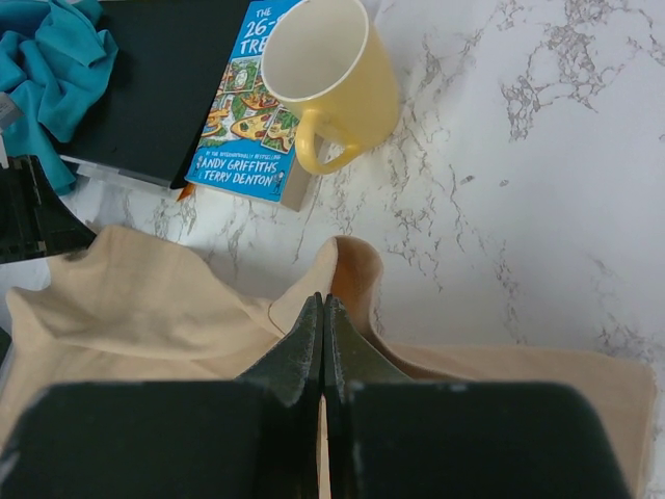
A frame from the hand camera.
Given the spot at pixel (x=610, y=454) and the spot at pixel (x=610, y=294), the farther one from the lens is the spot at pixel (x=610, y=294).
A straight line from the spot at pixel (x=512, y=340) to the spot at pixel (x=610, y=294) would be 0.065 m long.
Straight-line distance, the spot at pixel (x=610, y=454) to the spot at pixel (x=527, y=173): 0.292 m.
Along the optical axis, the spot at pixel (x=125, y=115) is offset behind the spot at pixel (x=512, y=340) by 0.195 m.
